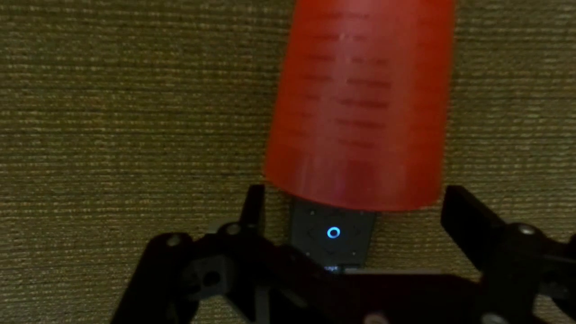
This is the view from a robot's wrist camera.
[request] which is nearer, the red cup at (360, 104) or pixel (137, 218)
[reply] red cup at (360, 104)
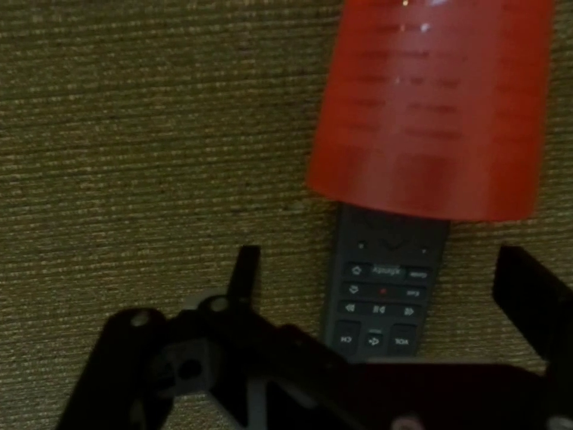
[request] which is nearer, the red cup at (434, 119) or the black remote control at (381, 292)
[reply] red cup
